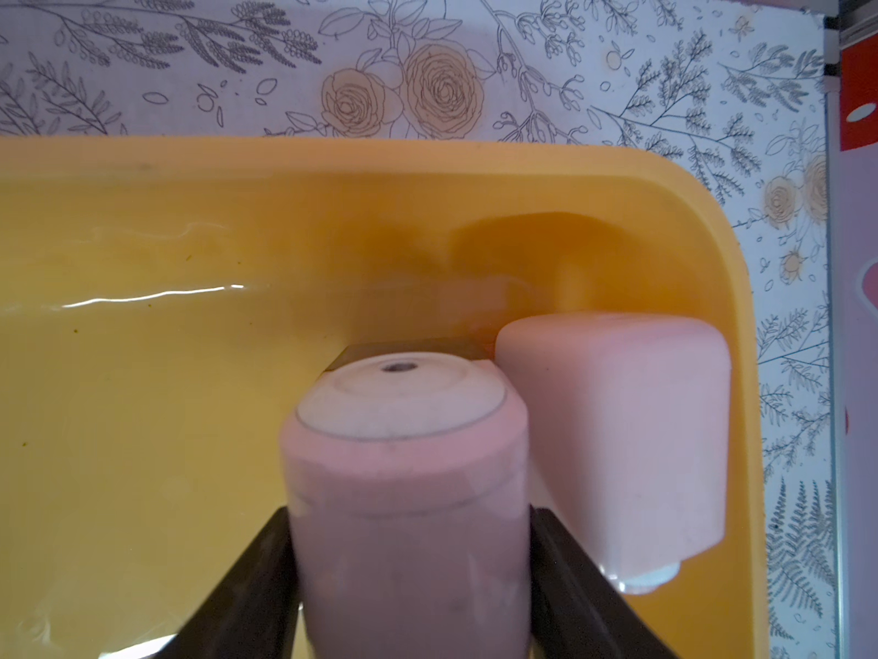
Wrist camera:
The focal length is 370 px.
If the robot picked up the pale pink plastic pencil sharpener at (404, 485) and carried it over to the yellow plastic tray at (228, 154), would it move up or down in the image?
up

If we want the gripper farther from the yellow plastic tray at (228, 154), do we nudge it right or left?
right

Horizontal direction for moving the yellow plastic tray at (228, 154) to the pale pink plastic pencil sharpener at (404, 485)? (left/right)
right

